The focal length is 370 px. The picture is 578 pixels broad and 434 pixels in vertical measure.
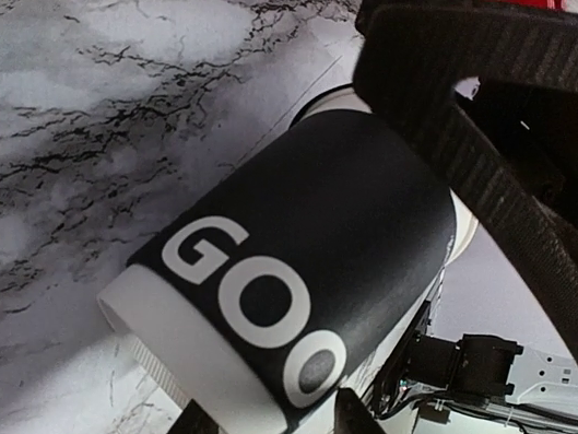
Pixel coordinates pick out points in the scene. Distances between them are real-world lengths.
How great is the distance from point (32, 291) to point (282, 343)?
0.069 m

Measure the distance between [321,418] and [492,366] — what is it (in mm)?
227

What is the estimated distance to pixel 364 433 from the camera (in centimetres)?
7.0

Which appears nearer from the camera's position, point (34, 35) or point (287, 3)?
point (34, 35)

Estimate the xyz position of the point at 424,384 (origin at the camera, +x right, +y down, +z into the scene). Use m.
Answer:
(0.172, 0.209, 0.411)

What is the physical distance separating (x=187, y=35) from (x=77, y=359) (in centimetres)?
11.4

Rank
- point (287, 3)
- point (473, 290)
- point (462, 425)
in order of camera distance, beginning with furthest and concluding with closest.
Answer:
1. point (462, 425)
2. point (473, 290)
3. point (287, 3)

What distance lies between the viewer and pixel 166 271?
8.1cm

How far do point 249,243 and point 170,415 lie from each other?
0.095 metres

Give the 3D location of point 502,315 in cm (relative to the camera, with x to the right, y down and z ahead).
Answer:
(38.4, 17.6, 57.5)

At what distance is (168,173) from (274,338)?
6.9 cm

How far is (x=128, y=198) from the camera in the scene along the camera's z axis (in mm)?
107

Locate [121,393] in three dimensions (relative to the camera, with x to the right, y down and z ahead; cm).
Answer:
(-5.8, 6.2, 11.0)

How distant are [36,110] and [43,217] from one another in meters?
0.029

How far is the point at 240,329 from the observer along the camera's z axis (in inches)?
3.02

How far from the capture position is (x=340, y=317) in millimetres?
86

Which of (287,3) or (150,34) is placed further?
(287,3)

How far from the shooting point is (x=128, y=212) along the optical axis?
10.7 centimetres

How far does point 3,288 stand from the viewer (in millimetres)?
76

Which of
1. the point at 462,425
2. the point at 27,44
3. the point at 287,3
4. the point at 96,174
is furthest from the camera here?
the point at 462,425

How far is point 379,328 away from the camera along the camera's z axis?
0.318 ft

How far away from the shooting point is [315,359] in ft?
0.269

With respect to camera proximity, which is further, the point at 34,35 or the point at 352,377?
the point at 352,377
